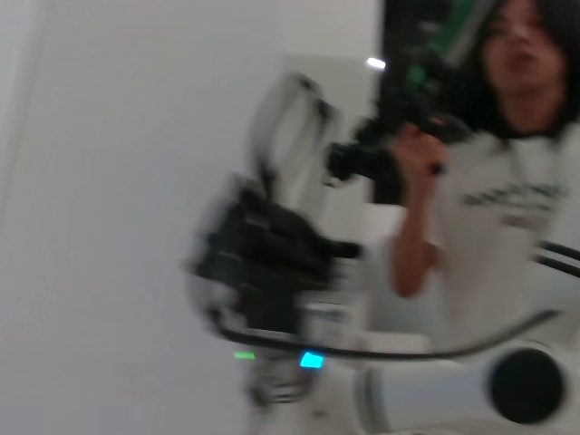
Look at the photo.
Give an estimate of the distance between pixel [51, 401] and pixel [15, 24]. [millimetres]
Looks like 543 millimetres.

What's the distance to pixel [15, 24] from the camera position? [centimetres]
Roughly 82 centimetres from the viewpoint.

